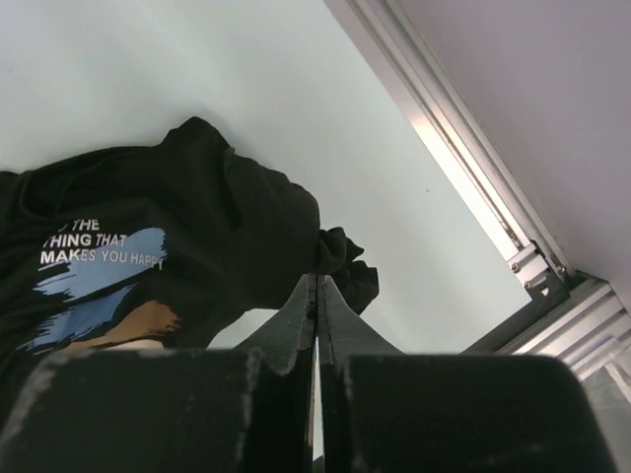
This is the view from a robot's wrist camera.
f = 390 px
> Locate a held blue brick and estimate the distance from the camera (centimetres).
not visible
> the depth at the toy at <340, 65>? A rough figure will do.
no toy in this image
